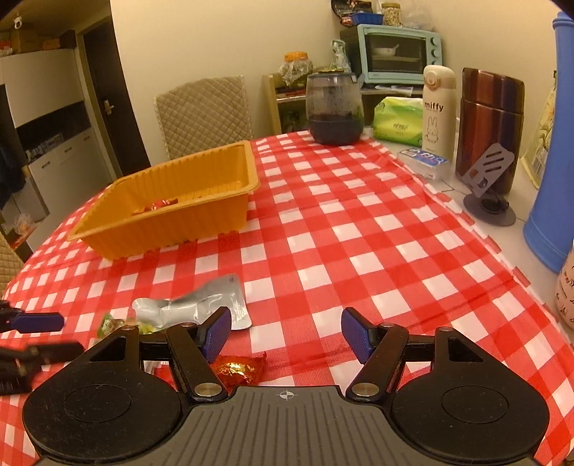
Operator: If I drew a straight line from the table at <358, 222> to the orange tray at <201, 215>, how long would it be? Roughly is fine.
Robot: around 19 cm
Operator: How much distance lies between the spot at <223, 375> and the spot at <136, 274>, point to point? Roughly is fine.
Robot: around 21 cm
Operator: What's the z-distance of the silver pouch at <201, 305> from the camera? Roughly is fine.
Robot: around 23 cm
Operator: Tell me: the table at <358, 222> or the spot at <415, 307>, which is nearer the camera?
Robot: the spot at <415, 307>
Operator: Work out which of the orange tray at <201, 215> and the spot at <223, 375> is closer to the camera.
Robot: the spot at <223, 375>
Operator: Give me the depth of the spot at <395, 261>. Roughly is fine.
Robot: around 26 cm
